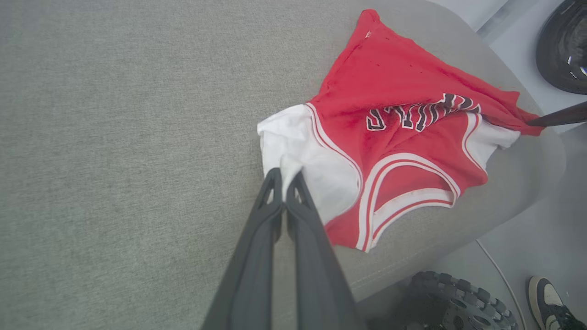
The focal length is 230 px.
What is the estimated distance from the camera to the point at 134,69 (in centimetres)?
22.2

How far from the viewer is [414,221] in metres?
0.257

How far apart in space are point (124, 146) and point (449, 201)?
350 mm

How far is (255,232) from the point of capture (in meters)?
0.069

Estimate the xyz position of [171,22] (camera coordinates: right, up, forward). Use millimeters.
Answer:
(-148, 163, 265)

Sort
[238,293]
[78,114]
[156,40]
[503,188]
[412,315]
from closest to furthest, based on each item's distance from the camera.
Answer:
1. [238,293]
2. [78,114]
3. [156,40]
4. [503,188]
5. [412,315]

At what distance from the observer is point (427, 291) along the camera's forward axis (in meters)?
0.476

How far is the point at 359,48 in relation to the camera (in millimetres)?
322

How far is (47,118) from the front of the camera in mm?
181

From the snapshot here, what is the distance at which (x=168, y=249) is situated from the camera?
0.572ft

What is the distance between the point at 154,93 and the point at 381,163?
247 mm

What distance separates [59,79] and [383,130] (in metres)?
0.334

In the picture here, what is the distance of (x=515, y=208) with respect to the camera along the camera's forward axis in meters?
0.335

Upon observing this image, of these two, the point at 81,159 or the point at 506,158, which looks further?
the point at 506,158

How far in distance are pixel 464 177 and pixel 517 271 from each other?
0.749 metres

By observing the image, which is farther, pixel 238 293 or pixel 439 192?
pixel 439 192

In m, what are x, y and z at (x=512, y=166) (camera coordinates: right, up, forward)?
(0.347, -0.015, 0.346)
